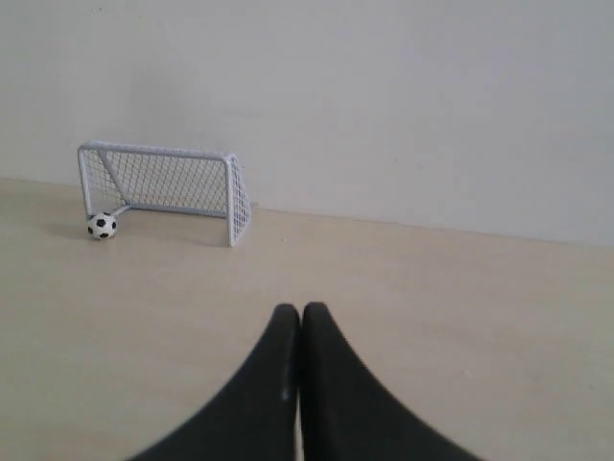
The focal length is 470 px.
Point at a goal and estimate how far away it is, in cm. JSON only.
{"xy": [125, 177], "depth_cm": 68.2}
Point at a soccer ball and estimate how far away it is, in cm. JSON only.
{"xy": [103, 223], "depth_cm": 63.5}
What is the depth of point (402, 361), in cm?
42.9
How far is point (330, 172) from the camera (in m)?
0.691
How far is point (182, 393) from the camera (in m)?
0.389
